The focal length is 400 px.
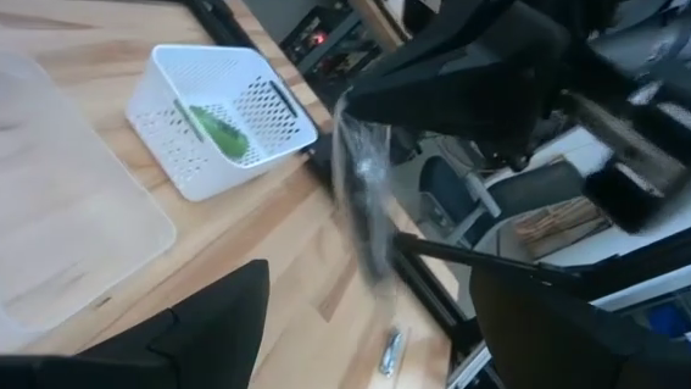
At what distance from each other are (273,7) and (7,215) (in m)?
2.69

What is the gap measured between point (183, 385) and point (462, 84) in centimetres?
14.2

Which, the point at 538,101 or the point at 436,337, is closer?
the point at 538,101

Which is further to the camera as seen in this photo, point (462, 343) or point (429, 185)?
point (429, 185)

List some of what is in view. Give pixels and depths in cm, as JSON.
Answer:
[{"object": "perforated white basket", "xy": [167, 137], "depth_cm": 39.5}]

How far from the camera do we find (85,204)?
0.33m

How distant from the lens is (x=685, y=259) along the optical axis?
520mm

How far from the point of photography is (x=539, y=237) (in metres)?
4.62

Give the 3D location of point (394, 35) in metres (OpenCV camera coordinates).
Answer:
(0.220, -0.717, 1.808)

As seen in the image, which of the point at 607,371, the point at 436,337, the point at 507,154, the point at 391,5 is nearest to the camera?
the point at 607,371

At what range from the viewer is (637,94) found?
137mm

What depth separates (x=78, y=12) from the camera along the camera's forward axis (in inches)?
17.52

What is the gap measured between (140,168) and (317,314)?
25.7cm

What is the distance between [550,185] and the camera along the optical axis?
1.98 meters

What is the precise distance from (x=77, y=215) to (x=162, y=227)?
0.242 ft

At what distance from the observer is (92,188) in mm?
345

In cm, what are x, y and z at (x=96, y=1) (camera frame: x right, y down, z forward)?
(-30.2, -23.4, 47.7)

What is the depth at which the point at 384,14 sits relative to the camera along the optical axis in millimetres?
1864
